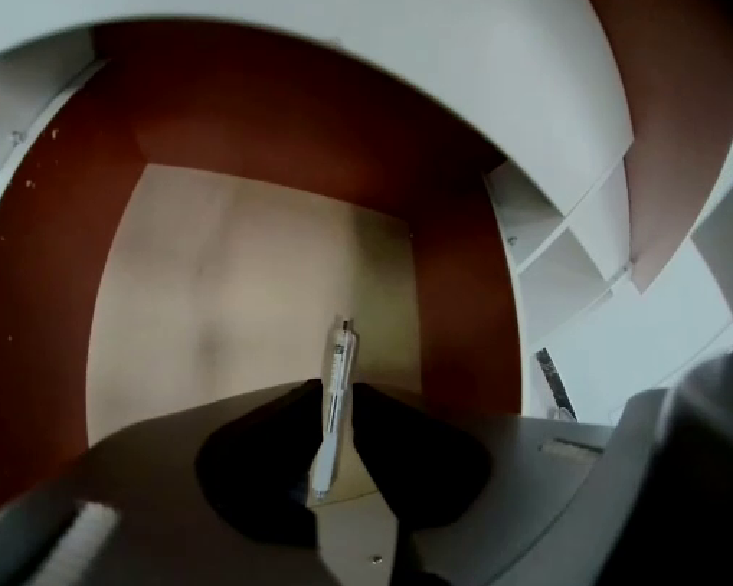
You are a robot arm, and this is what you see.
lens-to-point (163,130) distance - 4 inches
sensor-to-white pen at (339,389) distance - 6 inches
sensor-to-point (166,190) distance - 5 inches
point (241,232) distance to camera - 6 inches
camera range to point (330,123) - 5 inches
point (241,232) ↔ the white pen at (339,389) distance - 6 inches
